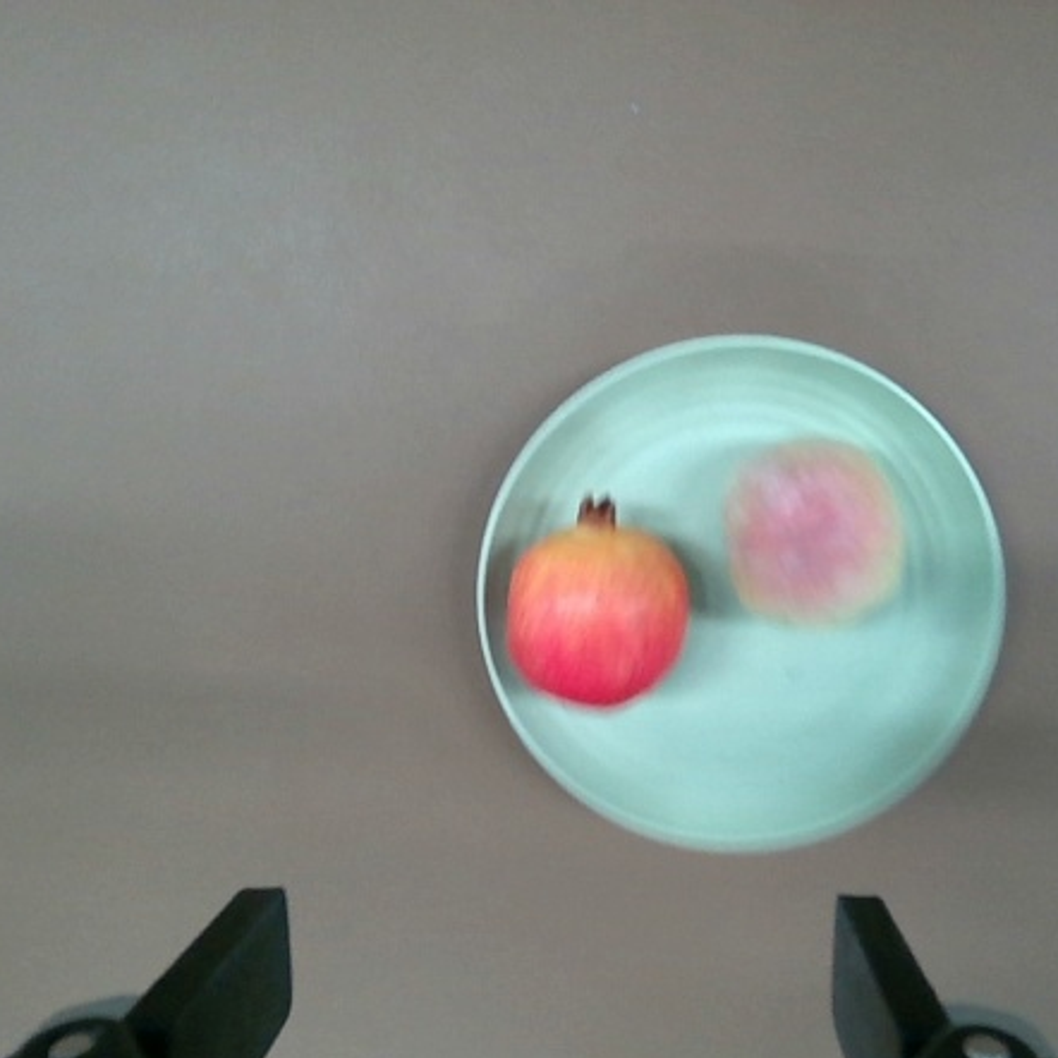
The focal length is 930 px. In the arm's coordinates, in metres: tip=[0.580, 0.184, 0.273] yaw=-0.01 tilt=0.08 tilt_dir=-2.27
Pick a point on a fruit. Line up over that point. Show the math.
Fruit: at (602, 587)
Where the gripper would land: (621, 649)
Gap right in the image ≈ -0.007 m
Gap up in the image ≈ 0.024 m
Image right, in the arm's axes = (cos(yaw), sin(yaw)) = (cos(-0.01), sin(-0.01)) = (1.000, -0.010)
Image up, in the arm's axes = (-sin(yaw), cos(yaw)) = (0.010, 1.000)
Move = gap right · image right + gap up · image up = -0.007 · (1.000, -0.010) + 0.024 · (0.010, 1.000) = (-0.007, 0.024) m
New position = tip + move = (0.580, 0.184) + (-0.007, 0.024) = (0.573, 0.208) m
Distance to move = √((-0.007)² + 0.024²) = 0.025 m
Lined up before the move (within 0.02 m)? 0.025 ≥ 0.02, so no
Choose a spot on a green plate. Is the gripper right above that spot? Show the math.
Green plate: at (781, 736)
Where the gripper would land: (621, 649)
Gap right in the image ≈ 0.070 m
Gap up in the image ≈ -0.061 m
Image right, in the arm's axes = (cos(yaw), sin(yaw)) = (cos(-0.01), sin(-0.01)) = (1.000, -0.010)
Image up, in the arm's axes = (-sin(yaw), cos(yaw)) = (0.010, 1.000)
Move = gap right · image right + gap up · image up = 0.070 · (1.000, -0.010) + (-0.061) · (0.010, 1.000) = (0.069, -0.062) m
New position = tip + move = (0.580, 0.184) + (0.069, -0.062) = (0.649, 0.122) m
Distance to move = √(0.069² + (-0.062)²) = 0.093 m
Lined up (within 0.02 m)? 0.093 ≥ 0.02, so no
